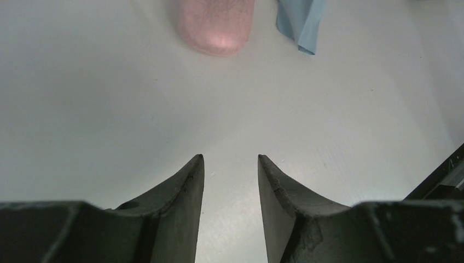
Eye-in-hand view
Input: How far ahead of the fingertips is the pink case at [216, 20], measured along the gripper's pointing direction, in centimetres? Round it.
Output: About 12 cm along the axis.
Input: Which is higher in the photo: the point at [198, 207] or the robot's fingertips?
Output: In the photo, the robot's fingertips appear higher than the point at [198, 207].
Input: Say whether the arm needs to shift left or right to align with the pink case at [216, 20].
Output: Left, I think.
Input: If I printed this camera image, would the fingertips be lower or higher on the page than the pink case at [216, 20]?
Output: The fingertips are lower in the camera image.
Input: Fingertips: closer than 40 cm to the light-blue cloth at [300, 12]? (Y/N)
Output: Y
